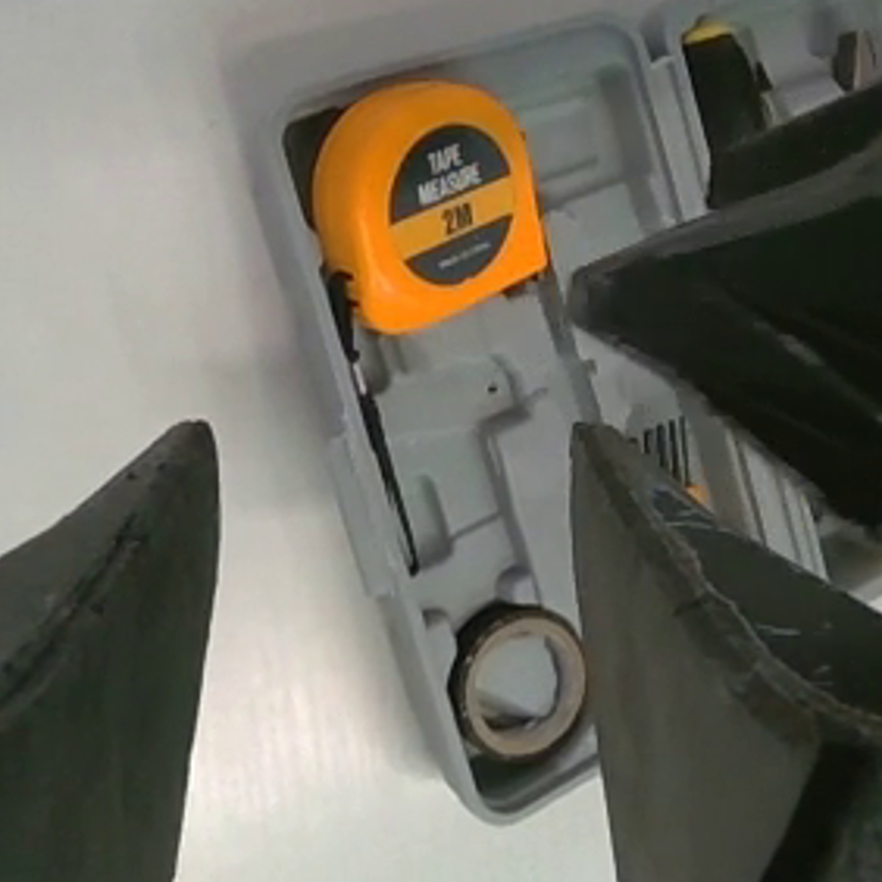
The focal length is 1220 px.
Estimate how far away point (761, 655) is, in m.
0.08
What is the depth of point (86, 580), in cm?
9.5
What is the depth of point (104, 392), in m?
0.30
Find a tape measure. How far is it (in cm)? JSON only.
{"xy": [423, 195], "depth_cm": 29.9}
